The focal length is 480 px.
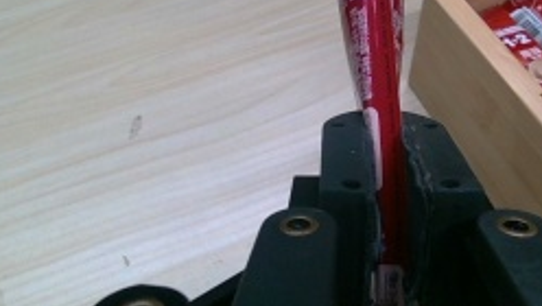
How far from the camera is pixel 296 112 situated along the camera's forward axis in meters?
0.280

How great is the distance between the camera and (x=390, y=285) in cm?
8.6

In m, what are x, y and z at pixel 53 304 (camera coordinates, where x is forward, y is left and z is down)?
(0.241, 0.100, 0.071)

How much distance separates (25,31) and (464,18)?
292 millimetres

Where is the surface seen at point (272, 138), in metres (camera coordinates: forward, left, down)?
(0.273, -0.002, -0.008)

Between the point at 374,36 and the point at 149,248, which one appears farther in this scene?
the point at 149,248

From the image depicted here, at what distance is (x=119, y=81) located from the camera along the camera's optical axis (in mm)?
310

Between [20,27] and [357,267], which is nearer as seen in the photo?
[357,267]

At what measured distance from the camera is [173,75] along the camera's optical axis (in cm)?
30.7

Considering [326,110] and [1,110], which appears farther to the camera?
[1,110]

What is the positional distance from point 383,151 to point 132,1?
30.5cm

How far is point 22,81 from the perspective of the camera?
1.050ft

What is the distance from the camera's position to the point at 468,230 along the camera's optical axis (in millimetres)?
73

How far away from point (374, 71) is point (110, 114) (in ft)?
0.765

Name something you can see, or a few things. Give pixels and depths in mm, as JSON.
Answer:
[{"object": "sachet", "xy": [372, 20], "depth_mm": 94}]

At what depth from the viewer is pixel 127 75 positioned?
0.312 meters

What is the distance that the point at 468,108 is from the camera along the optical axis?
0.728 ft

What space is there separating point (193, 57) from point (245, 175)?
0.096 m
